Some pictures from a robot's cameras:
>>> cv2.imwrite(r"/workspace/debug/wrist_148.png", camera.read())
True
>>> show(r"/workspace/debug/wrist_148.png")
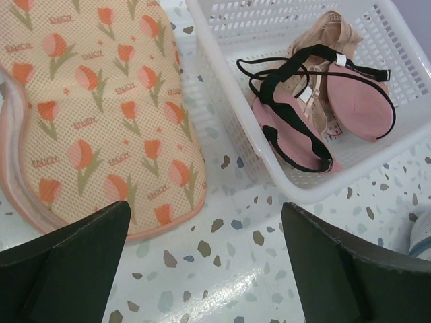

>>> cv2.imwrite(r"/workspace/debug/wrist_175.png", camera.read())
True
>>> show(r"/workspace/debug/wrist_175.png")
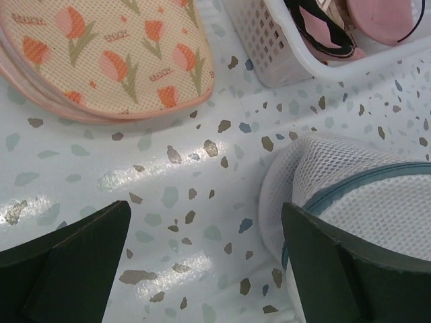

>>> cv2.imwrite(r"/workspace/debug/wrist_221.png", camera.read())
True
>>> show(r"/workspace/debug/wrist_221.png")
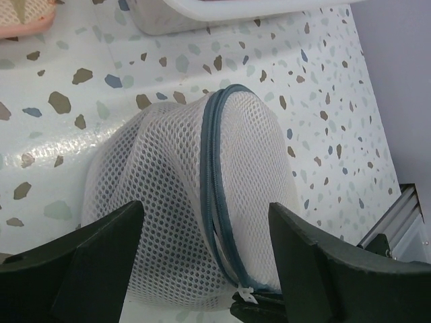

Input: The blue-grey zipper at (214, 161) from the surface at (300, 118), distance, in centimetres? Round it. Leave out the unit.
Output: 28
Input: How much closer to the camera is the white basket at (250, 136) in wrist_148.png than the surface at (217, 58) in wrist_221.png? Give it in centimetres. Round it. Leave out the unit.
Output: 7
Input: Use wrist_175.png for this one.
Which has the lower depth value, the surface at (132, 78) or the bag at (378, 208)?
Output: bag at (378, 208)
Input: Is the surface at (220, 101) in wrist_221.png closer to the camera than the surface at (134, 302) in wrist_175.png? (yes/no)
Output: Yes
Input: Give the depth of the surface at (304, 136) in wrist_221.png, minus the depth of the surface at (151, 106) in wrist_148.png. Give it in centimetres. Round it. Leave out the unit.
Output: 10
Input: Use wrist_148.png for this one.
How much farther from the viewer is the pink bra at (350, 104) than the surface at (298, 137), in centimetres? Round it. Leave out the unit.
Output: 10
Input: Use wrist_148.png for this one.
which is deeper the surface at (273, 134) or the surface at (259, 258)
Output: surface at (259, 258)
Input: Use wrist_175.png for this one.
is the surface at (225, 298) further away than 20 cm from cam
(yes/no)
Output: Yes
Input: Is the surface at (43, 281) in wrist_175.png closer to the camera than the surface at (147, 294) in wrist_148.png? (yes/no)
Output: Yes
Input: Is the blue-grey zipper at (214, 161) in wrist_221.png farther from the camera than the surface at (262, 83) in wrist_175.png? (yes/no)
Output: No
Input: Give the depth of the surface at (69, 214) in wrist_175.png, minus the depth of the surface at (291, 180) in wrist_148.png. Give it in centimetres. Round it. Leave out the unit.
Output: -8
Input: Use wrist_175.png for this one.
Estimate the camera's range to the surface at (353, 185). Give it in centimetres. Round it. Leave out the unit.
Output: 18
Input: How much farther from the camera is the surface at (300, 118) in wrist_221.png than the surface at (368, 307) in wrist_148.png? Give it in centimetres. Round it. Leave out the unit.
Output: 33
